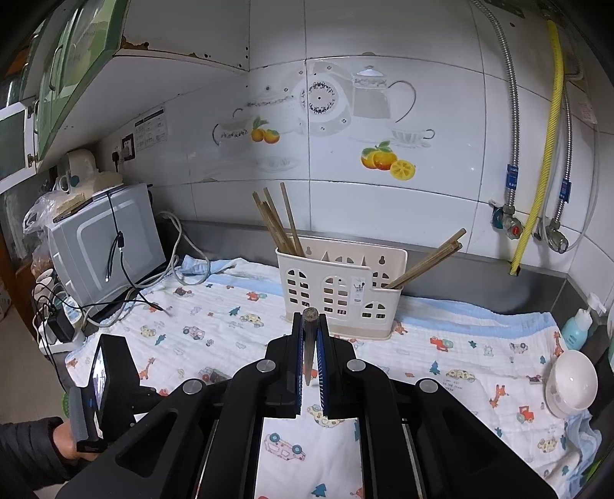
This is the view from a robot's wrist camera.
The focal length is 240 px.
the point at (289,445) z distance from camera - 22cm
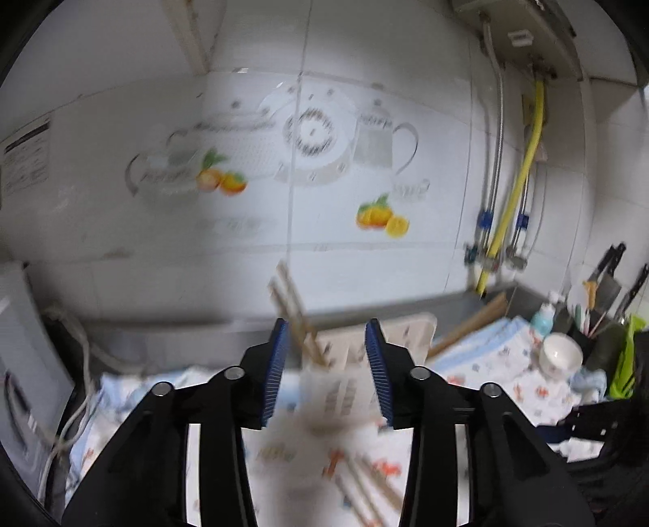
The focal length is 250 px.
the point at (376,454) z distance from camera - 26cm
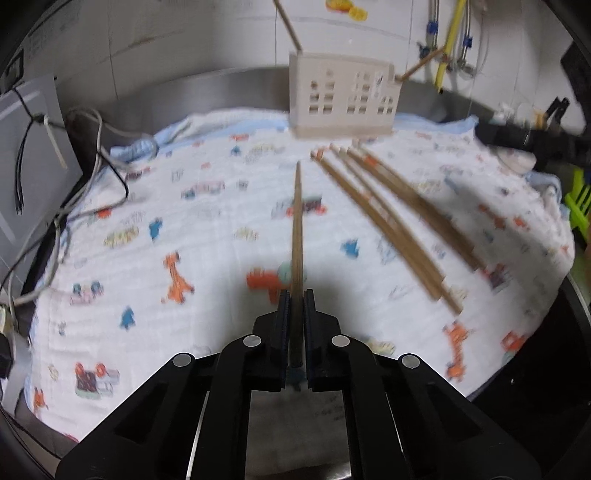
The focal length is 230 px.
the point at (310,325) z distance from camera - 9cm
